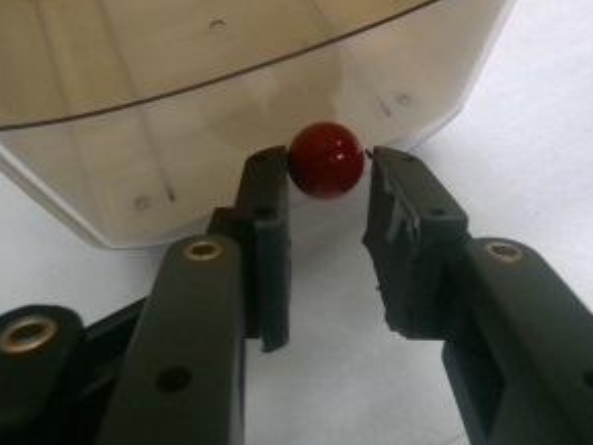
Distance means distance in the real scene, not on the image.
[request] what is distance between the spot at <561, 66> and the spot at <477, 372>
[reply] 0.161 m.
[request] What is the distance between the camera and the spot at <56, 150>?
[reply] 0.083 m.
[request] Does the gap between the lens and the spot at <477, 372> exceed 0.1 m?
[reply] No.
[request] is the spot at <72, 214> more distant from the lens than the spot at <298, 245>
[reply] No.
